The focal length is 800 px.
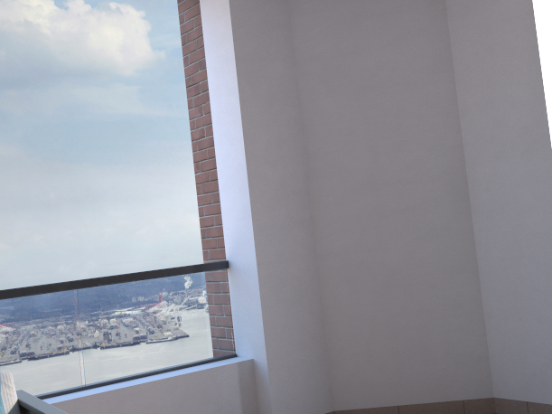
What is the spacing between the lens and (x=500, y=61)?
15.1 ft

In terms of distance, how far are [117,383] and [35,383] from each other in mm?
447

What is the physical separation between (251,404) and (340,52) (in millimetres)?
2241

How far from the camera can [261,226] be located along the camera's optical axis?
15.9ft

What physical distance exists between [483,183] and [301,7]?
1.61 metres

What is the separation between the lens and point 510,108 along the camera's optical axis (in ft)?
15.0

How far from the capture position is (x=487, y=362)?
486 cm

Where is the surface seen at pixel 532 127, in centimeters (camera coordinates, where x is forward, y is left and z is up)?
(445, -146, 45)

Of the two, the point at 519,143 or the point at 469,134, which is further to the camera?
the point at 469,134

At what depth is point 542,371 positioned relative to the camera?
453 centimetres

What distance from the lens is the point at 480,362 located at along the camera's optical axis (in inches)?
192

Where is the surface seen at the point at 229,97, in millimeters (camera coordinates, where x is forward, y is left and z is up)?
(4946, 288, 677)

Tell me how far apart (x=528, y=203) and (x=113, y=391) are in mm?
2529

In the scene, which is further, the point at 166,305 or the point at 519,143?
the point at 166,305

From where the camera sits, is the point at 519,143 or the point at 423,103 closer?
the point at 519,143

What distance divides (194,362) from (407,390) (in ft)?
4.32

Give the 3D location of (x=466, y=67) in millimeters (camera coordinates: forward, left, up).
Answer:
(4826, -1170, 857)

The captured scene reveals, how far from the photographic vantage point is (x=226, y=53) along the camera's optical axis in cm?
494

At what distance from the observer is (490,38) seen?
15.3 feet

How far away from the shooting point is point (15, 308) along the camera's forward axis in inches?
172

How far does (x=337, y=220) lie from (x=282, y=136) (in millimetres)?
632
